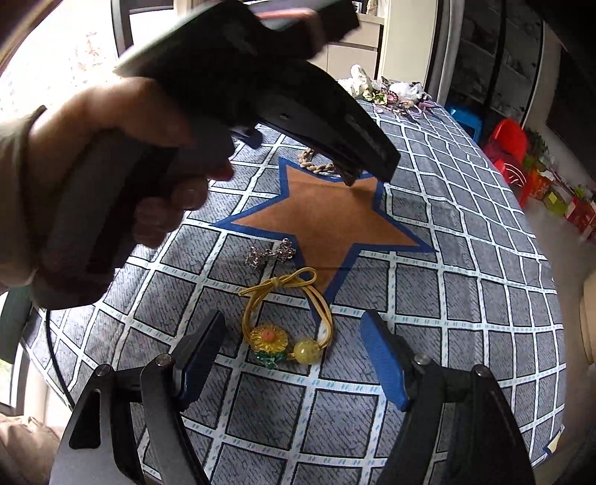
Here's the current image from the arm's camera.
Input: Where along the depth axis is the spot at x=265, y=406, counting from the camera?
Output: 95 mm
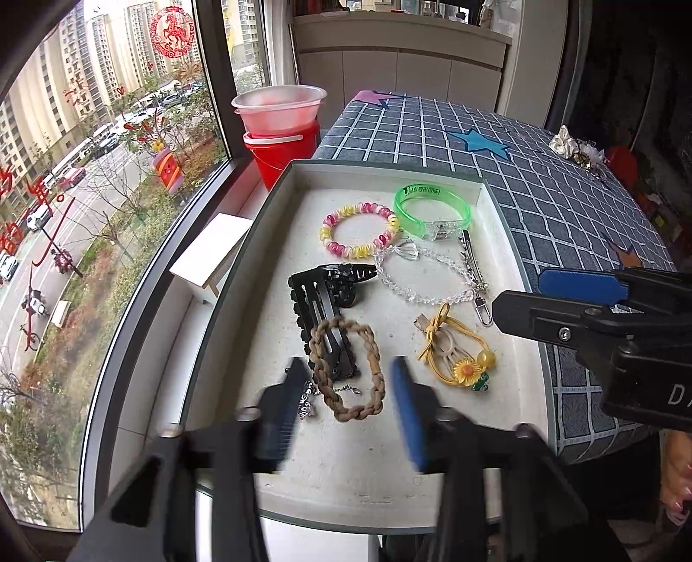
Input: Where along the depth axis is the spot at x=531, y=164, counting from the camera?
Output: 337 mm
